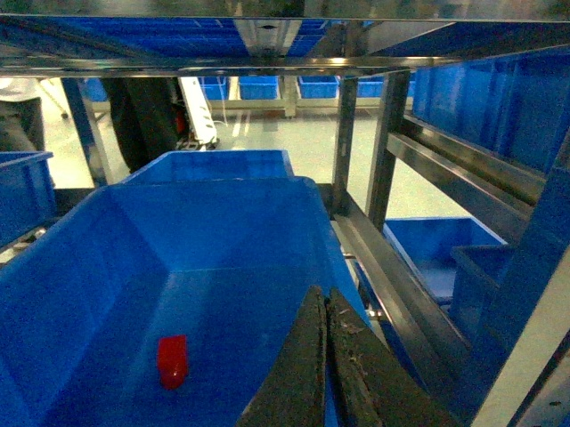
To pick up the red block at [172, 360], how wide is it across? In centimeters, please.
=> Approximately 3.3cm
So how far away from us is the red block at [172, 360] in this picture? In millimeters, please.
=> Approximately 397mm
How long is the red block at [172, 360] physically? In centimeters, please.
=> Approximately 5.7cm
